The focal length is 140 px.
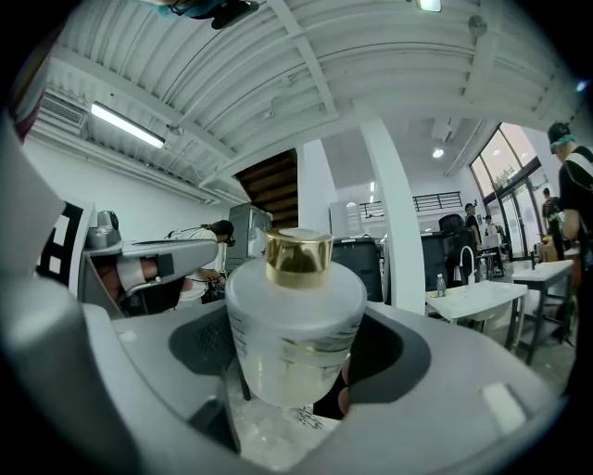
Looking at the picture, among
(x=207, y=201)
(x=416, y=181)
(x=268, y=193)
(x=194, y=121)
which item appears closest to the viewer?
(x=194, y=121)

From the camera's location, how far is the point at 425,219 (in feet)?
13.503

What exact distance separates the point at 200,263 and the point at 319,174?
2.370 meters

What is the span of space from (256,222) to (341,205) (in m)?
1.491

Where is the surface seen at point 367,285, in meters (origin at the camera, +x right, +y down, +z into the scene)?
(0.649, 0.477, 1.163)

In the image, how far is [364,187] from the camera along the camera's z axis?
560.7 cm

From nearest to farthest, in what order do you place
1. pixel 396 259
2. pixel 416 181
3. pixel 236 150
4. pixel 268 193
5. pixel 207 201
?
pixel 396 259 < pixel 236 150 < pixel 268 193 < pixel 207 201 < pixel 416 181

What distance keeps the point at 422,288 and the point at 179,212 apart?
13.215 ft

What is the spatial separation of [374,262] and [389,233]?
0.374m

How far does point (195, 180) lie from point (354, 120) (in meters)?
3.206

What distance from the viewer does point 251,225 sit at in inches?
76.11

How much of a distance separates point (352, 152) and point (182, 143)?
5.214 metres

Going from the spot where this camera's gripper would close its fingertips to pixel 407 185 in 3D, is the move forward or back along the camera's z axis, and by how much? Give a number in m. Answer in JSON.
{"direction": "forward", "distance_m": 0.775}

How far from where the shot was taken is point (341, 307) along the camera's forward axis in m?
0.054

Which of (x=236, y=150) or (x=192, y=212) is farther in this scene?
(x=192, y=212)

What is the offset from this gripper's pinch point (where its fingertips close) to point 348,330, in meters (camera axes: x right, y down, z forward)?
(0.029, -0.012, -0.056)

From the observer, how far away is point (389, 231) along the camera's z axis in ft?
3.087

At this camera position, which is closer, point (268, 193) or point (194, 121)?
point (194, 121)

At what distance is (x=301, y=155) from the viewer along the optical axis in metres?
1.662

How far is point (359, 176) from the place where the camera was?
18.932 ft

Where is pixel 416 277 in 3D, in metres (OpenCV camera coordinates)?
(0.810, 0.302, 0.754)

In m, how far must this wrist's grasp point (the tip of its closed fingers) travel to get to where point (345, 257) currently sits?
1.295

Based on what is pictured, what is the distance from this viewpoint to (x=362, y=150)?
177.88 inches

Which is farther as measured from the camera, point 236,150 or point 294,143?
point 236,150

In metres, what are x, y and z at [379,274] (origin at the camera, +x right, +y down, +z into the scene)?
(0.786, 0.389, 1.191)

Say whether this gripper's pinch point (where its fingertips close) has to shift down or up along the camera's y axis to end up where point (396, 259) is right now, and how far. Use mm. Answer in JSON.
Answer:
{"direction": "down", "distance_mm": 129}

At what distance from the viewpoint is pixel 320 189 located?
2.102 meters
